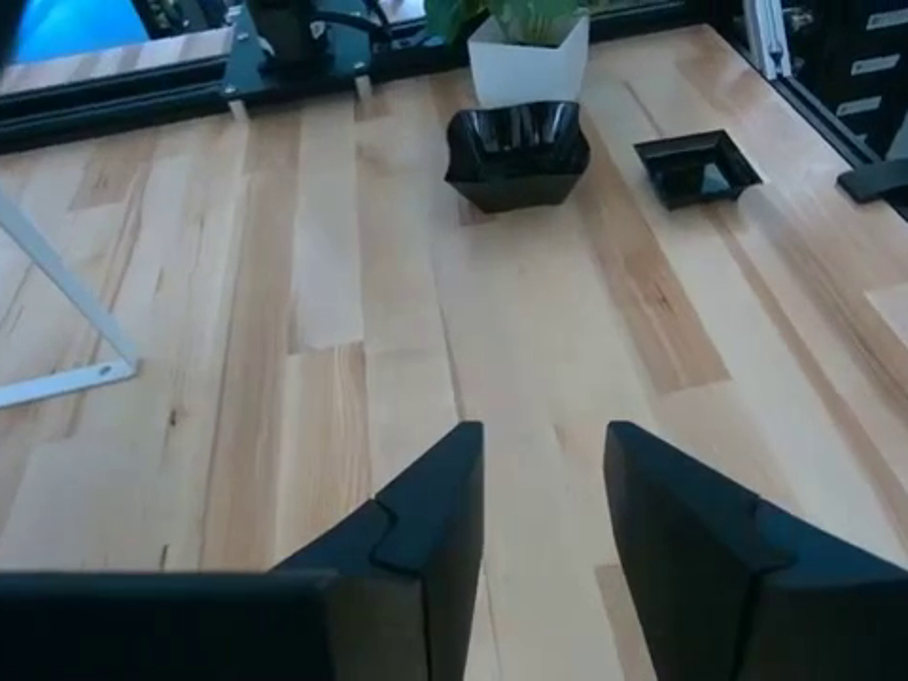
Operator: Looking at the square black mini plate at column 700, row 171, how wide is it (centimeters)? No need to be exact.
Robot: Around 6cm, I'd say.
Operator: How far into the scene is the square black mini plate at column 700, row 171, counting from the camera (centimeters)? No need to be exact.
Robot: The square black mini plate at column 700, row 171 sits about 39cm away.
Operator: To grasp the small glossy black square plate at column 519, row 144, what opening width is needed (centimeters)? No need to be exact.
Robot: Probably around 9cm.
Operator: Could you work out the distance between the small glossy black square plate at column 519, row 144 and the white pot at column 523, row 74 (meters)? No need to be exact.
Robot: It's about 0.05m.
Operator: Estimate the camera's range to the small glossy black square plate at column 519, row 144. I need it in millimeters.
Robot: About 419mm from the camera.
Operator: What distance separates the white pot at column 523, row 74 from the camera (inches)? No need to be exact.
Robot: Somewhere near 16in.
